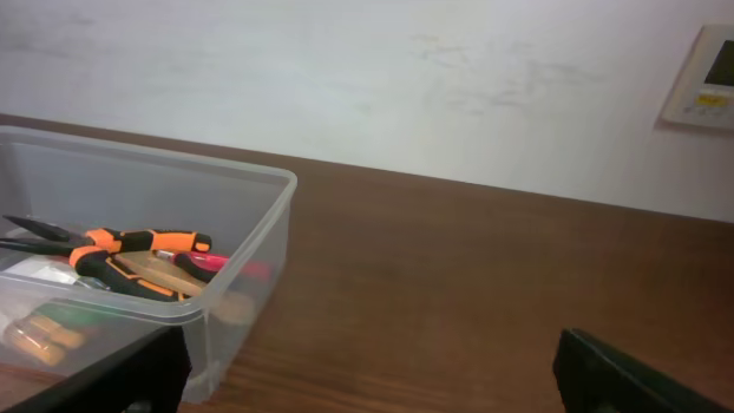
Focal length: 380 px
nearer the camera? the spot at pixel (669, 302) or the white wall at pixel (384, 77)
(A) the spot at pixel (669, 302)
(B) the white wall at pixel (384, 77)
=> A
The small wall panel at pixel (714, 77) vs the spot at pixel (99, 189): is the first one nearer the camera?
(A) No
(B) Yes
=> A
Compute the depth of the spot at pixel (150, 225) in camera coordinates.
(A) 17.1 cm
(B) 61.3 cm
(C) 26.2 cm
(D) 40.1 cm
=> D
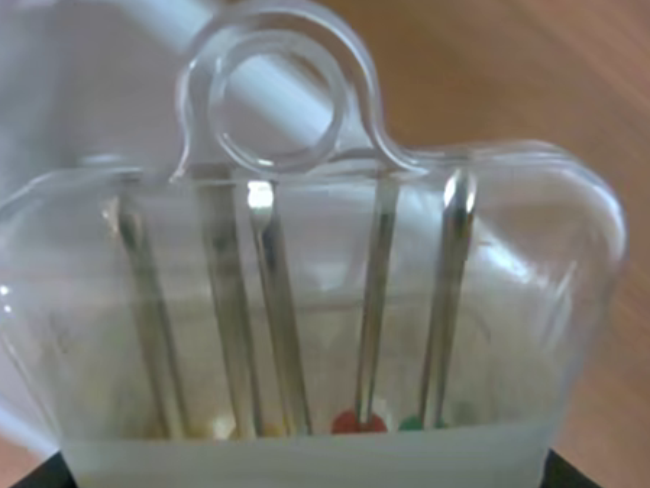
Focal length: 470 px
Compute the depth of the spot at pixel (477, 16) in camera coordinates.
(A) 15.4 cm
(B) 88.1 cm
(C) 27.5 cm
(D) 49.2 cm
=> C
